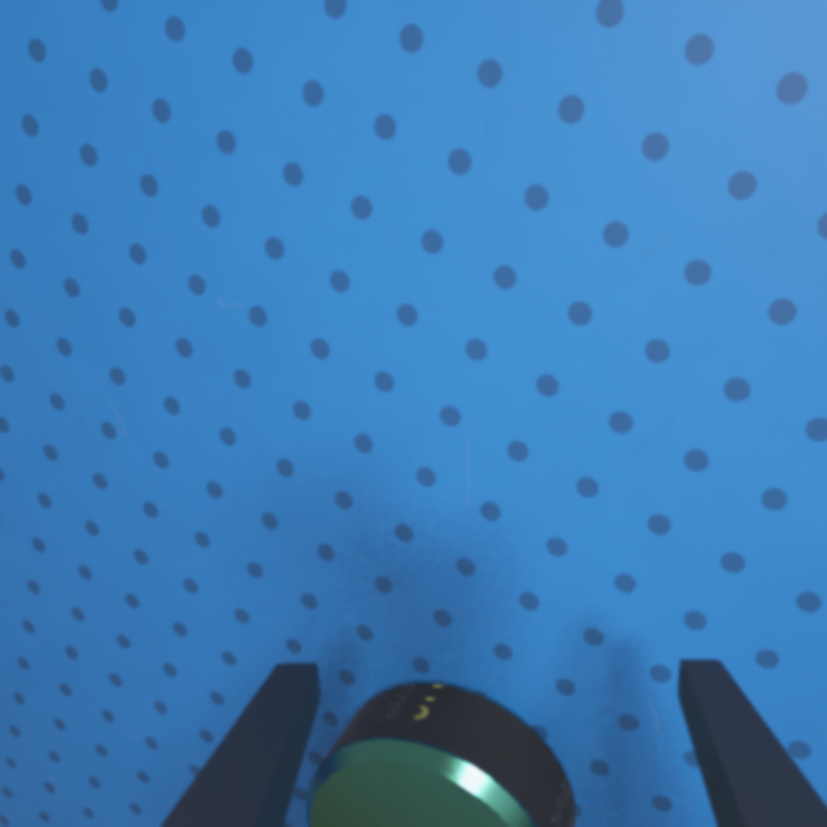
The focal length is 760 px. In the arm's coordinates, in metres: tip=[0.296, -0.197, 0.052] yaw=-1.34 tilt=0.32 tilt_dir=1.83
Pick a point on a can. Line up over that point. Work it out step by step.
Can: pixel (438, 765)
Going straight down, the gripper lands at: (590, 492)
Error right in the picture ≈ -0.035 m
Error up in the picture ≈ -0.078 m
Picture right, in the arm's axes = (cos(yaw), sin(yaw)) = (cos(-1.34), sin(-1.34)) = (0.229, -0.973)
Picture up, in the arm's axes = (-sin(yaw), cos(yaw)) = (0.973, 0.229)
Move = error right · picture right + error up · picture up = -0.035 · (0.229, -0.973) + (-0.078) · (0.973, 0.229) = (-0.084, 0.016) m
Goal = tip + move = (0.296, -0.197) + (-0.084, 0.016) = (0.212, -0.181) m
Distance to move = √((-0.084)² + 0.016²) = 0.086 m
Lined up already (within 0.02 m)? 0.086 ≥ 0.02, so no
